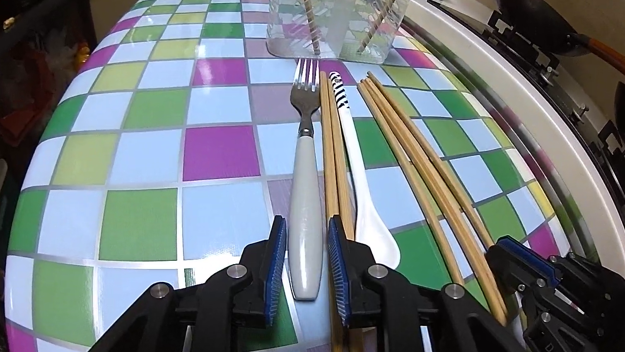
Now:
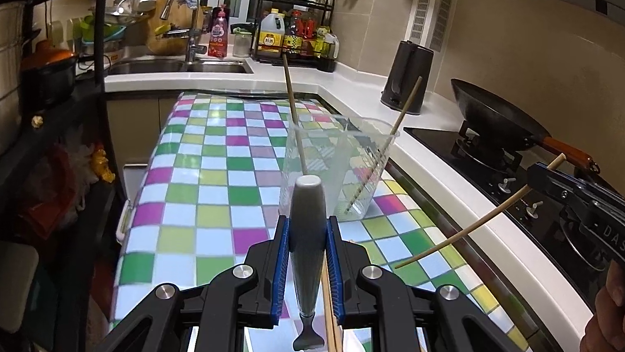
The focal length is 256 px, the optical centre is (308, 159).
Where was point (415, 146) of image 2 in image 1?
[443, 14]
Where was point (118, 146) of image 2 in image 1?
hidden
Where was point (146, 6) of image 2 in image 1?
out of view
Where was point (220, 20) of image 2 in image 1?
out of view
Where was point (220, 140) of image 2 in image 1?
out of view
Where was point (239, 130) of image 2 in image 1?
out of view
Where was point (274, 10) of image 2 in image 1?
out of view
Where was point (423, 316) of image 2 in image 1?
on the gripper
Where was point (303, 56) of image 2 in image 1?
out of view
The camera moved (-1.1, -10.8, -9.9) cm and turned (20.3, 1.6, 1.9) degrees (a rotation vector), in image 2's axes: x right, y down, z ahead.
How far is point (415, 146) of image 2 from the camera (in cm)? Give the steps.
Match in image 1: (443, 14)
Lens distortion: too large to triangulate
Depth by eye ≈ 58.1 cm
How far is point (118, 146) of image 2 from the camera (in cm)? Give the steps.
Match in image 1: hidden, so can't triangulate
Depth by eye ≈ 77.4 cm
